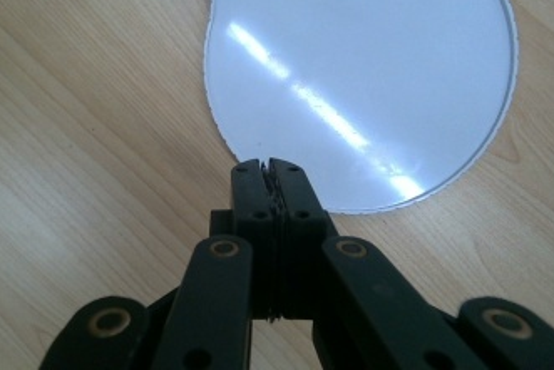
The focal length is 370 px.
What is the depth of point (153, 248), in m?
0.227
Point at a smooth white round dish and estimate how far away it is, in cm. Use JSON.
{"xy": [360, 57], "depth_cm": 20.4}
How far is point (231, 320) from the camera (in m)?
0.053
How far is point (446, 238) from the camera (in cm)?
21.4
